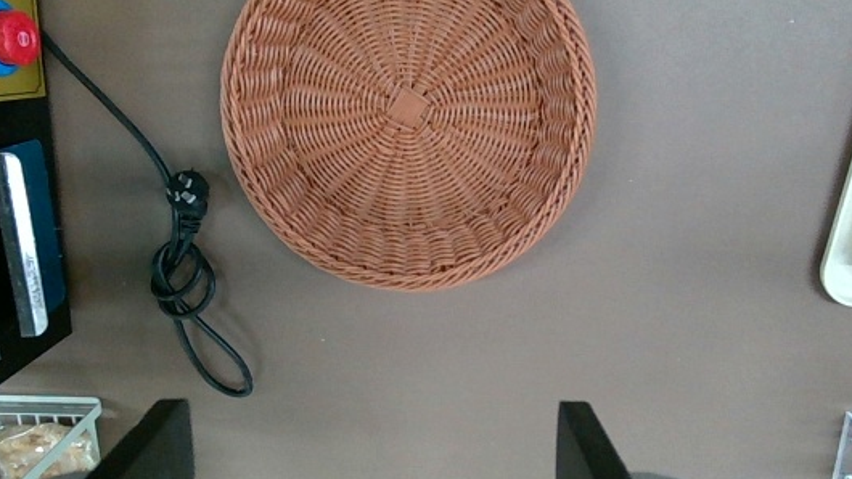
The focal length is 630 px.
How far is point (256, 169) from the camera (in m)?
0.510
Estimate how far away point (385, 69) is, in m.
0.518
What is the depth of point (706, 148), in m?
0.526
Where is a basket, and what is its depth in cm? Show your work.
Location: (409, 82)
Endpoints: (222, 101), (595, 101)
Apparent size = 595 - 222 = 373 px
True size ≈ 28.9 cm
Depth = focal length * true size / apparent size = 630 * 28.9 / 373 = 48.8 cm
